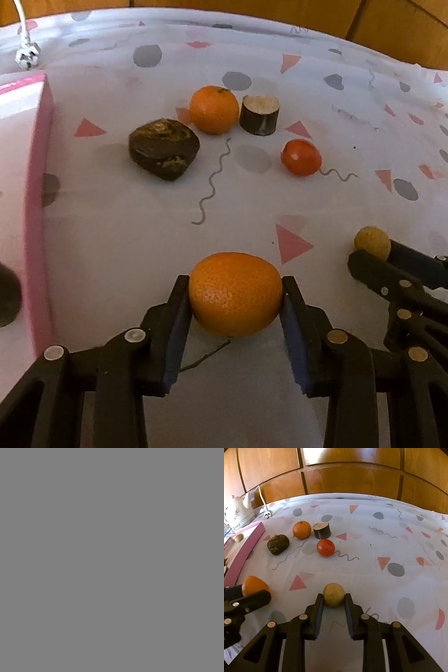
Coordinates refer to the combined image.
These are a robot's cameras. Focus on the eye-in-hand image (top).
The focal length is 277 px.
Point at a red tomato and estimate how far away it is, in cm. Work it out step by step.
Location: (300, 158)
Edges: (286, 143), (315, 172)
Size in the image = sqrt((315 - 286)^2 + (172 - 143)^2) = 41 px
Actual size: about 3.0 cm
Depth = focal length * actual size / size in the image = 277 * 3.0 / 41 = 20.3 cm
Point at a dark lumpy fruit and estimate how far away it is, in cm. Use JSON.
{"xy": [163, 150], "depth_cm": 16.3}
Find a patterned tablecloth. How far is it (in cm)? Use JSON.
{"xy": [371, 166], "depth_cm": 23.7}
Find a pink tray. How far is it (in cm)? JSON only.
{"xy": [38, 184], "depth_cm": 13.6}
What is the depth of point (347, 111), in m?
0.287
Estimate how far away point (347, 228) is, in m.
0.185
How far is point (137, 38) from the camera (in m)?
0.288
